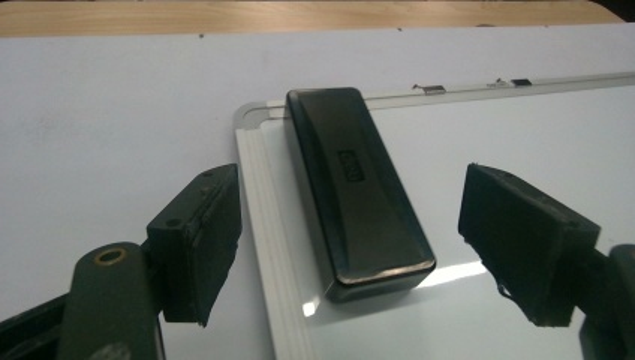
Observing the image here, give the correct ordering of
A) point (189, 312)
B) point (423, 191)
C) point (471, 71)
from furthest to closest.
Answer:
1. point (471, 71)
2. point (423, 191)
3. point (189, 312)

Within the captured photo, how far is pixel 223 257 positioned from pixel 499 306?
0.158m

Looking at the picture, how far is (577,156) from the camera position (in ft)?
0.819

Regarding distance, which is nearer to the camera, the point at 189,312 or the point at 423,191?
the point at 189,312

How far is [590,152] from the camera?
255mm

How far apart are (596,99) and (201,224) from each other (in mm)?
377

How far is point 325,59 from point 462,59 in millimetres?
140

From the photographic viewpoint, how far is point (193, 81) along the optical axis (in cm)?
25.5

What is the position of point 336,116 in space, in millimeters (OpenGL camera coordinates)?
(11, 38, -195)

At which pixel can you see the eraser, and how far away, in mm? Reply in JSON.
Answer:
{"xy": [357, 186], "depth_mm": 167}

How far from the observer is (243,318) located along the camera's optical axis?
0.519 feet

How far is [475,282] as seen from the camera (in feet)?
0.587

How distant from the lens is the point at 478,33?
14.19 inches

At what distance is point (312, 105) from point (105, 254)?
0.491ft

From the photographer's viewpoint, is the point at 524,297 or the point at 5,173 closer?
the point at 524,297

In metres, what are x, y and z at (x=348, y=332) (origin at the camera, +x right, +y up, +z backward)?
(0.015, -0.073, -0.156)

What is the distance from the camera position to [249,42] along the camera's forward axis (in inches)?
11.59

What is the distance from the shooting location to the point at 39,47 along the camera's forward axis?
0.256m
